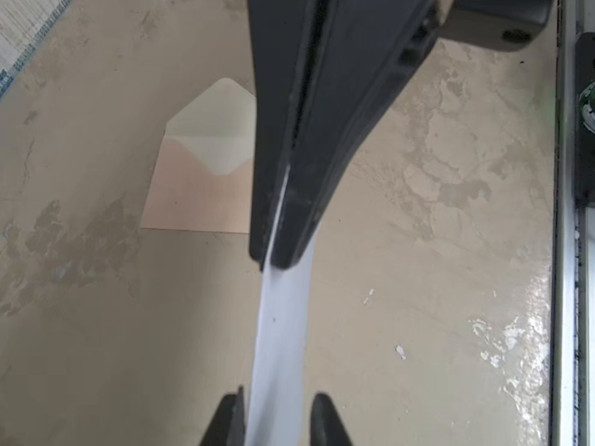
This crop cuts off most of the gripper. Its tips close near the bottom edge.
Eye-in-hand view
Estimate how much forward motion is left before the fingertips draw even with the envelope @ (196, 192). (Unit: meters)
The envelope @ (196, 192) is 0.341 meters ahead.
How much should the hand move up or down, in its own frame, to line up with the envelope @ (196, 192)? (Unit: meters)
You'd move 0.121 meters down.
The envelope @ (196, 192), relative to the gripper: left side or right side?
Left.
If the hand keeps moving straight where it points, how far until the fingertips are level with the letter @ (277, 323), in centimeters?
1.4 centimeters forward.
